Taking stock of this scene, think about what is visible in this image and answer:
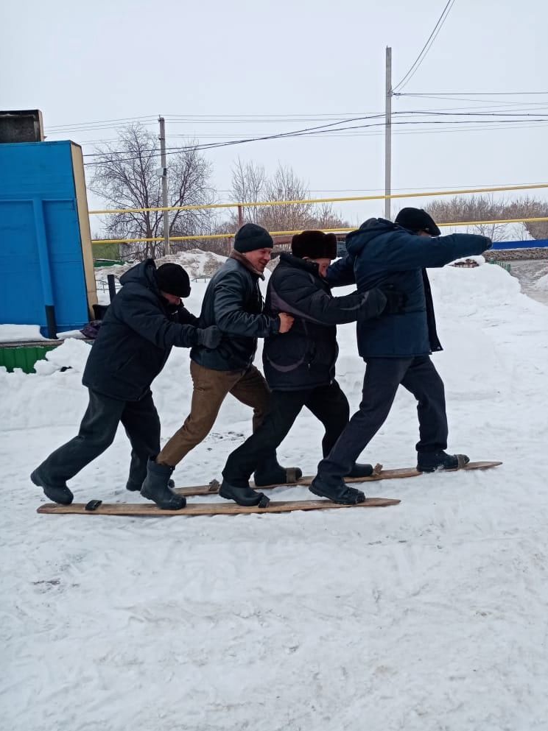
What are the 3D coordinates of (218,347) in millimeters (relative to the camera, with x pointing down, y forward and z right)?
(-105, 3388, -315)

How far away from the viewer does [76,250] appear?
7688 mm

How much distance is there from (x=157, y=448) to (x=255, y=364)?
2855 mm

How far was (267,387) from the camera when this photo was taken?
380cm

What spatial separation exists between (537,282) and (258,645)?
49.0 feet

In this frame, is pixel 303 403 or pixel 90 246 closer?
pixel 303 403

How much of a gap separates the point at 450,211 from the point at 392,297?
60.0 ft

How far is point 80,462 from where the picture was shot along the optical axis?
360 cm

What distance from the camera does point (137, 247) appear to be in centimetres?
2400

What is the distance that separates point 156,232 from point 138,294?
22.1 m

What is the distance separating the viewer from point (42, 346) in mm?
7002

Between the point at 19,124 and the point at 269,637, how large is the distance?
7.94m

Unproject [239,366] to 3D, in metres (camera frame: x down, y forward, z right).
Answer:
(0.00, 3.47, -0.20)

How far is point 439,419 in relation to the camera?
3840mm

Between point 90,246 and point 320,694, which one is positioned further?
point 90,246

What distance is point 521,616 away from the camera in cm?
242

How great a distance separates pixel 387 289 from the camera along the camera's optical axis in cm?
342

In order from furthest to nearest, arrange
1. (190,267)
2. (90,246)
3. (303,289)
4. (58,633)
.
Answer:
(190,267), (90,246), (303,289), (58,633)

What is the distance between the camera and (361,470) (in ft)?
12.8

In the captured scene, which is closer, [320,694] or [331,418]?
[320,694]

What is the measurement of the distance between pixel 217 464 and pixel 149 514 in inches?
39.7

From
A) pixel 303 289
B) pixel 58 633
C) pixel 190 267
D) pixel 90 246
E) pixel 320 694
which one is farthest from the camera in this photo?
pixel 190 267

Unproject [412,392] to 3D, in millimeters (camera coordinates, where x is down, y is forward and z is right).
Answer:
(170, 3836, 890)
